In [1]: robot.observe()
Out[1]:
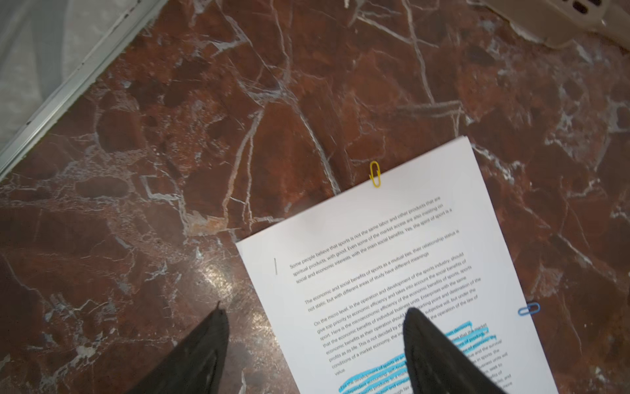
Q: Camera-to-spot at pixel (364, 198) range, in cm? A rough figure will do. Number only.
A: 19
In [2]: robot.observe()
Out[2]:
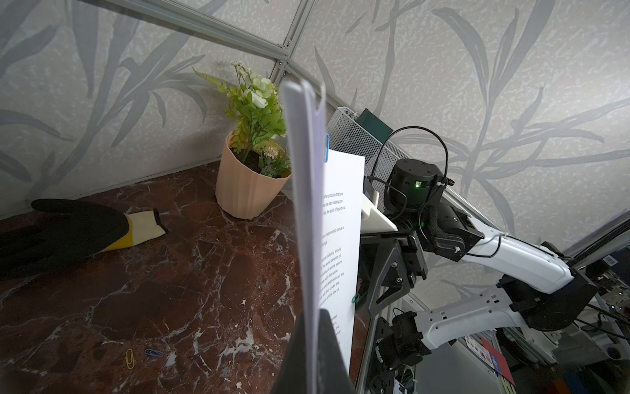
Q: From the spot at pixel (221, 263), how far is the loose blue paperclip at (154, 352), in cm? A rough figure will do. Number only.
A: 20
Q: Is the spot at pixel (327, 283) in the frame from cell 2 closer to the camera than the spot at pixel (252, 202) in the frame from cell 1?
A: Yes
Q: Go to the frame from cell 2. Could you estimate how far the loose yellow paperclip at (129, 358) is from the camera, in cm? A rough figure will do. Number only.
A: 35
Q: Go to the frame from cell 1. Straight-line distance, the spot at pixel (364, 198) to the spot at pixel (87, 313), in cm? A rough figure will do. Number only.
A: 24
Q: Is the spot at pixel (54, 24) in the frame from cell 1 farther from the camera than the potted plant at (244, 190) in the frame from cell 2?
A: No
